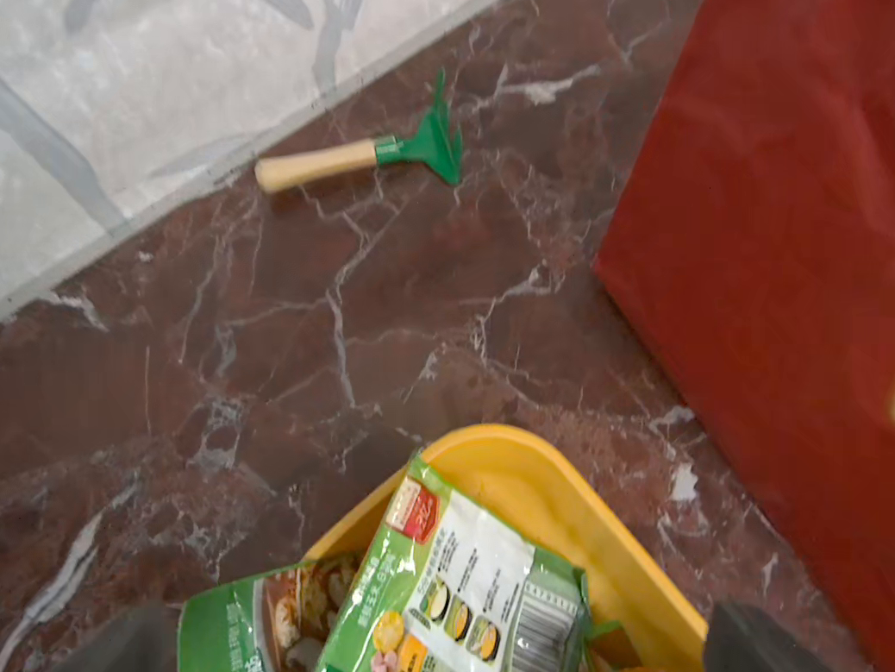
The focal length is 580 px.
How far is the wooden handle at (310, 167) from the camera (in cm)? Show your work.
True size ≈ 8.9 cm
Edge pixels: (255, 178), (376, 155)
Size in the image = √((376 − 255)² + (178 − 155)²) = 123 px
Depth = focal length × true size / size in the image = 580 × 8.9 / 123 = 42.0 cm
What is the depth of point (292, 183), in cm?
43.0
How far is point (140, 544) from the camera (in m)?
0.344
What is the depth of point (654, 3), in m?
0.495
